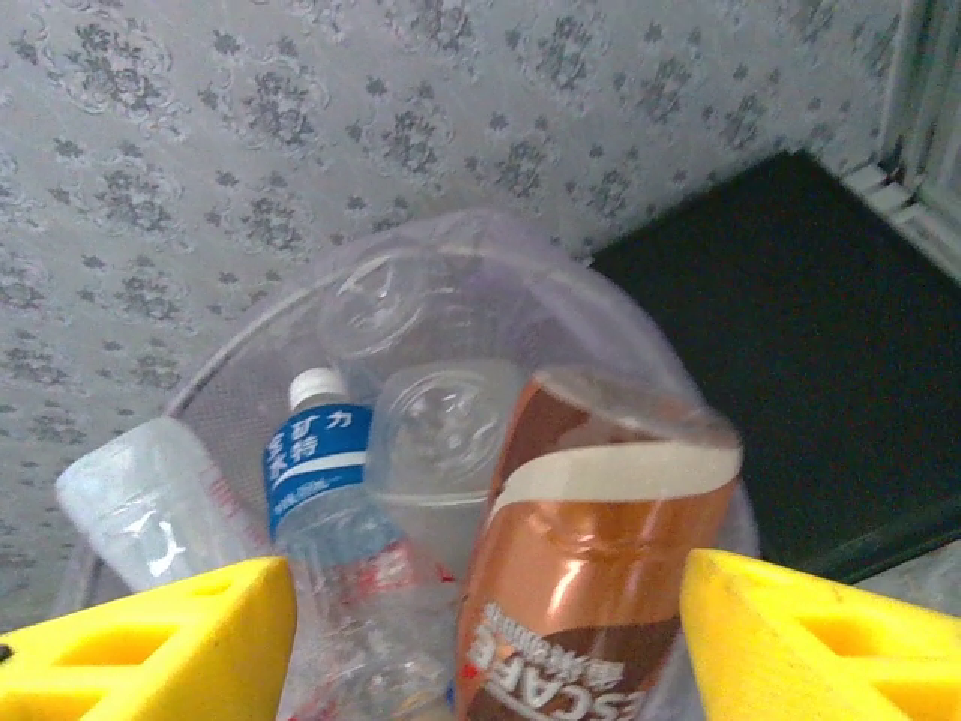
Which half of the picture would contain the part of the flat black box at (781,331), right or left, after a flip that keeps the top and bottom edges where they are?
Answer:
left
Which side border of the image, right or left, has more space between it and the blue-labelled bottle at (320,466)?
Answer:
right
Moving straight from the camera at a steady speed, which of the blue-labelled bottle at (320,466) or the brown bottle at (601,601) would be reached later?
Answer:
the blue-labelled bottle
Which would a lidar pulse from the camera bounce back from sooner: the brown bottle at (601,601) or the blue-labelled bottle at (320,466)?
Answer:
the brown bottle
